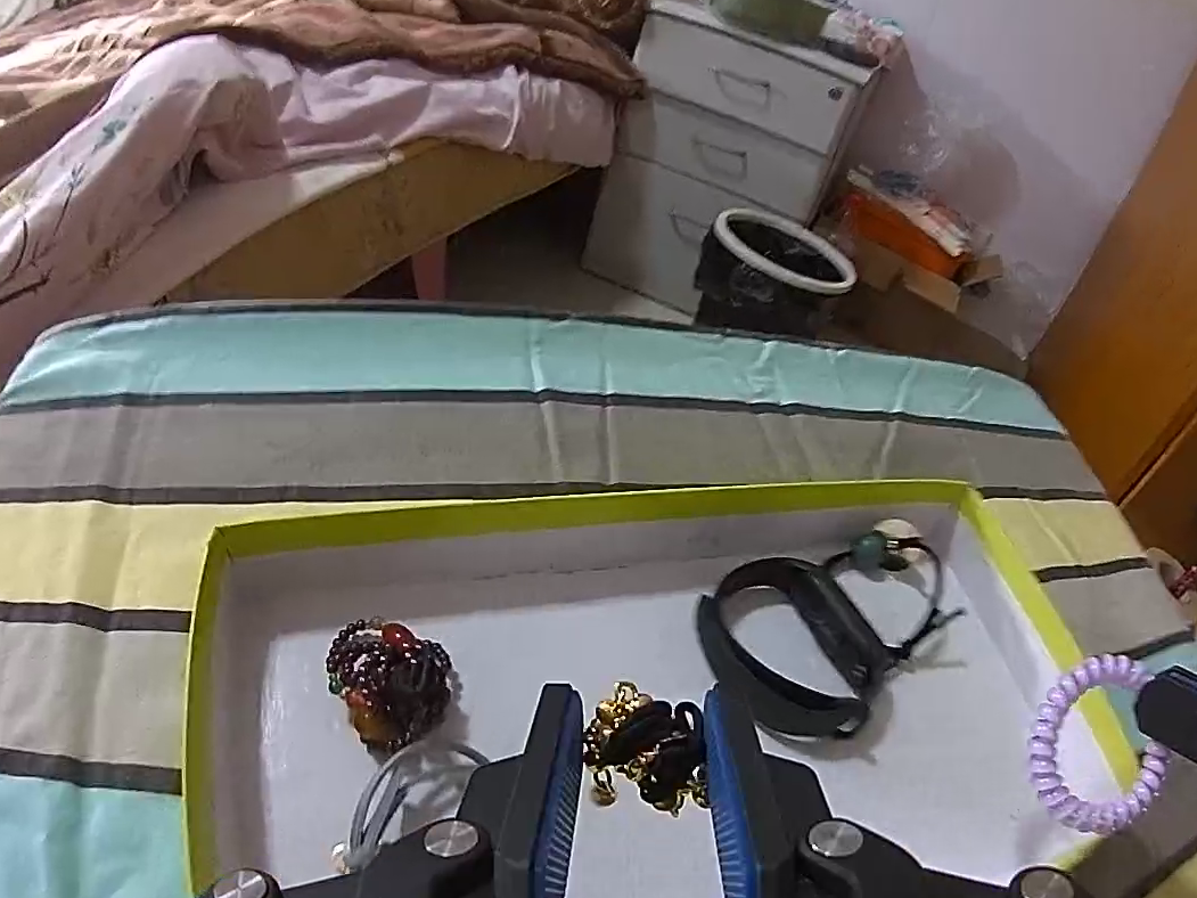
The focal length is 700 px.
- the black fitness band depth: 8.7 in.
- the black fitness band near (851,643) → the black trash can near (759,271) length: 34.1 in.
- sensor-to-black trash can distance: 38.6 in.
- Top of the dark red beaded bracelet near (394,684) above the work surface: 0.8 in.
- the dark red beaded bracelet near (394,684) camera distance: 6.6 in.
